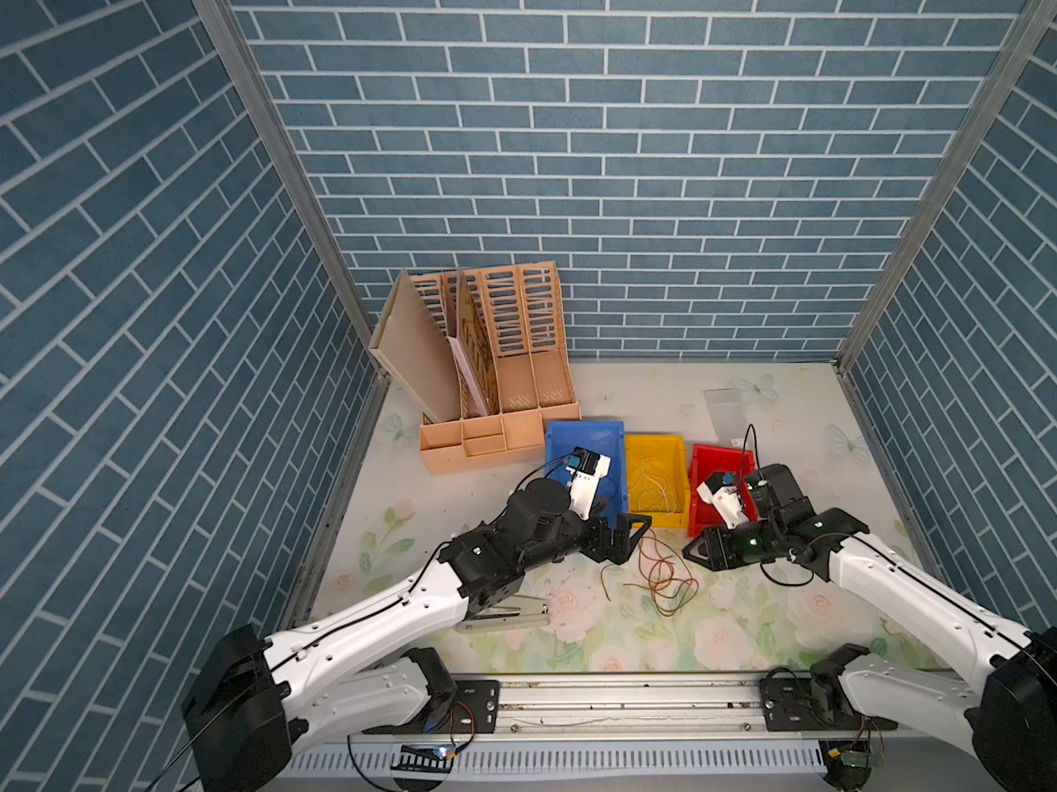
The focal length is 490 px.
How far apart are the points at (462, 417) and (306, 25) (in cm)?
67.6
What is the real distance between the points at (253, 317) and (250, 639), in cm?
57.7
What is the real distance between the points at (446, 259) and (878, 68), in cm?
85.2
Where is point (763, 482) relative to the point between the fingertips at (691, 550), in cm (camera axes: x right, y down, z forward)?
7.1, -13.8, -14.5
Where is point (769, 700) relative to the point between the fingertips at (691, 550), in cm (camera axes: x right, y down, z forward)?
10.9, 21.3, -6.5
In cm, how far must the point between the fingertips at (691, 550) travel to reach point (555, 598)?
25.6
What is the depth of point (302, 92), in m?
0.802
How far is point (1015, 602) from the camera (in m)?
0.773
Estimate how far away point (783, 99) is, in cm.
81.2
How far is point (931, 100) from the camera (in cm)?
82.0
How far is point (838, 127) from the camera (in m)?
0.849
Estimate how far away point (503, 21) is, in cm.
73.1
